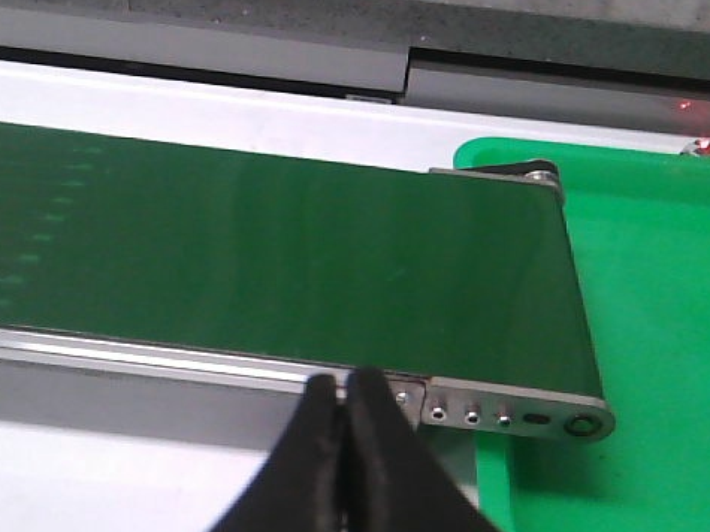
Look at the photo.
nearest to cam (point column 652, row 266|point column 701, row 492) - point column 701, row 492
the green tray at column 707, row 378 z distance from camera - 0.420 m
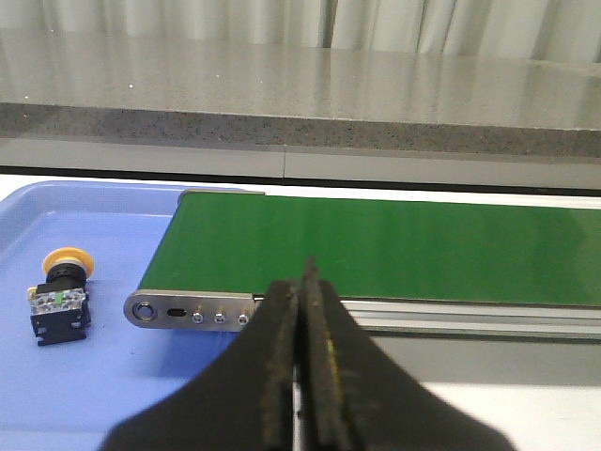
nearest to cam (the button at column 61, row 292|point column 431, row 153) - the button at column 61, row 292
the blue tray at column 112, row 413 z distance from camera - 0.292 m
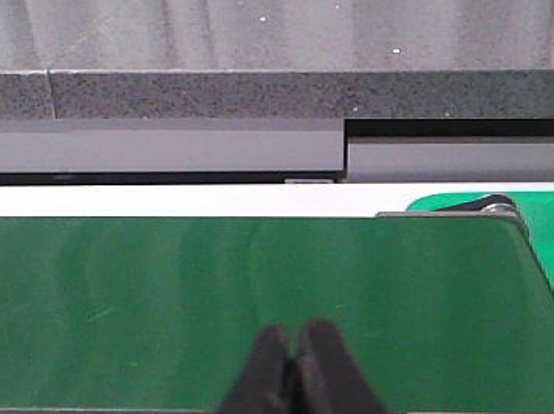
nearest to cam (point column 341, row 280|point column 243, row 79) - point column 341, row 280
point column 308, row 167 z distance from camera - 0.592 m
